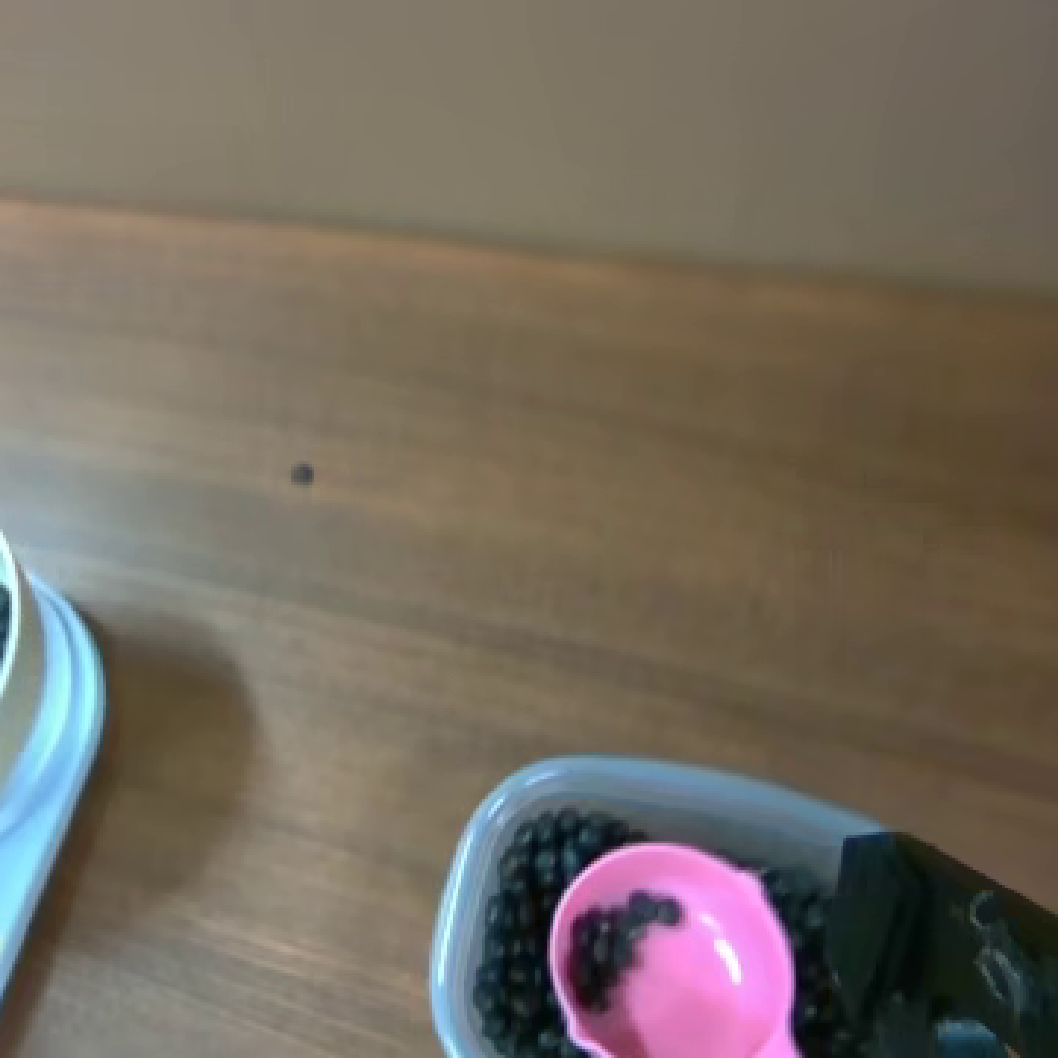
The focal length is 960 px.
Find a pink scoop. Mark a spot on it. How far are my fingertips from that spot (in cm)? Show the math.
Where the fingertips would meet: pixel (397, 877), depth ≈ 9.5 cm
Pink scoop: pixel (671, 956), depth ≈ 32.5 cm
Forward = object depth - fingertip depth = 32.5 - 9.5 = 23.0 cm
Right of the fingertips ≈ 9.3 cm
Down from the fingertips ≈ 11.2 cm
Straight-line distance = √(forward² + right² + down²) = √(23.0² + 9.3² + 11.2²) = 27.2 cm
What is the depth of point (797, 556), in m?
0.43
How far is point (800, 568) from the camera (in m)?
0.42
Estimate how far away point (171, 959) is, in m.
0.38
